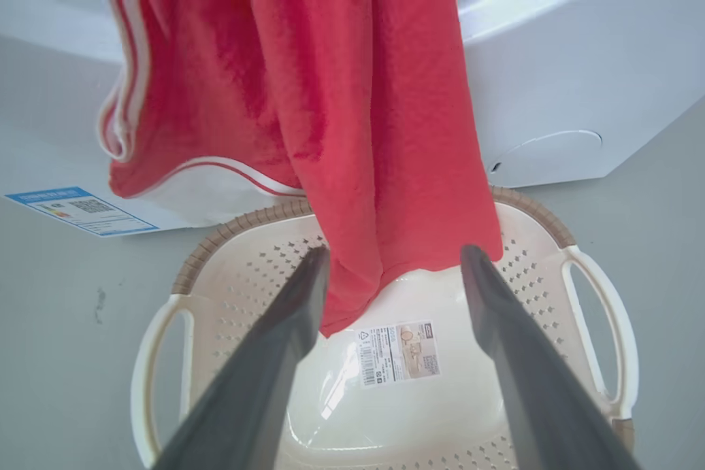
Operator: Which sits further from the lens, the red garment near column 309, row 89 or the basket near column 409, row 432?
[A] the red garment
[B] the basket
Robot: [B]
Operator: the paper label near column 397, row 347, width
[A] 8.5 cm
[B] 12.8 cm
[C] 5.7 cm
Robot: [C]
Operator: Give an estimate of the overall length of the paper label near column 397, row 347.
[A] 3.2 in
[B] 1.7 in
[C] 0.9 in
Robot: [A]
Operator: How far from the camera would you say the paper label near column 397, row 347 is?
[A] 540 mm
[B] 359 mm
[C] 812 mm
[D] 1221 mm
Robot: [B]
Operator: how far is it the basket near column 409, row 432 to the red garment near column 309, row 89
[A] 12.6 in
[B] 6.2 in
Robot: [A]
